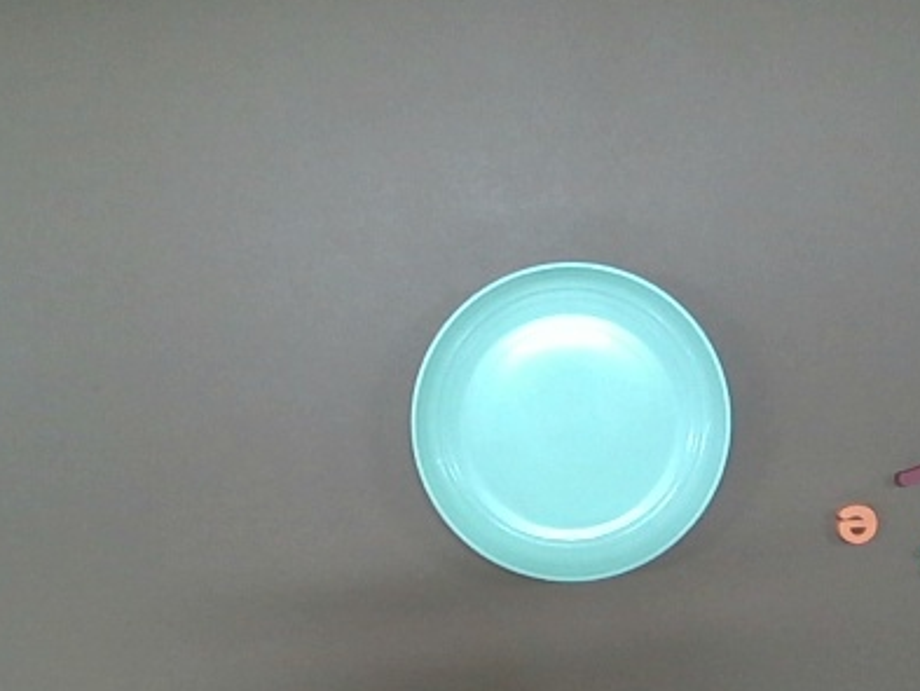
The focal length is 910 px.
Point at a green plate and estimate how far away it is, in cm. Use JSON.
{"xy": [570, 420], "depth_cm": 57.8}
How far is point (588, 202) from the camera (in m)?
0.573
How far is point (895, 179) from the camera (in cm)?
57.0
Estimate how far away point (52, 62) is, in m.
0.567
